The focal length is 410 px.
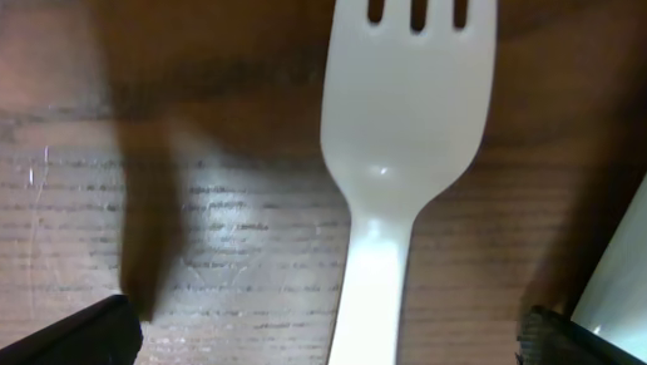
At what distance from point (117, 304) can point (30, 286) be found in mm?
24

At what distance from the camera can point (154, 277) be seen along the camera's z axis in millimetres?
94

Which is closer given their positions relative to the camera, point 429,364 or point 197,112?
point 197,112

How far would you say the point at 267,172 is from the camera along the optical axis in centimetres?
8.0

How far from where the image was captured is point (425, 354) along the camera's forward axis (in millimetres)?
104

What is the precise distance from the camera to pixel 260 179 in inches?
3.20

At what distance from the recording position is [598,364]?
0.223 feet

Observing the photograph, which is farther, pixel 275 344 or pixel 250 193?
pixel 275 344

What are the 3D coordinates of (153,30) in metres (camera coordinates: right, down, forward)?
(-0.029, -0.025, 0.068)

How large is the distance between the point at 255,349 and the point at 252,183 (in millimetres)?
49

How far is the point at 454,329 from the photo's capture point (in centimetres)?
10.0

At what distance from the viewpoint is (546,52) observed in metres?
0.068

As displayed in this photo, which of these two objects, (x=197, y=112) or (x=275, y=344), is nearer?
(x=197, y=112)

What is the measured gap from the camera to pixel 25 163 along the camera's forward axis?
3.17 inches

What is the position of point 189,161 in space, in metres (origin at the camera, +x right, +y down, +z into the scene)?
(-0.026, -0.004, 0.080)

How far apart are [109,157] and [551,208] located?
8.9 cm

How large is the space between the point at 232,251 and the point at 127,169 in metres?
0.027

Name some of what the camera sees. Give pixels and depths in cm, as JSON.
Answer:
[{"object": "white fork", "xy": [405, 98], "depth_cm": 7.3}, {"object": "table", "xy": [206, 248], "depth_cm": 9.0}]
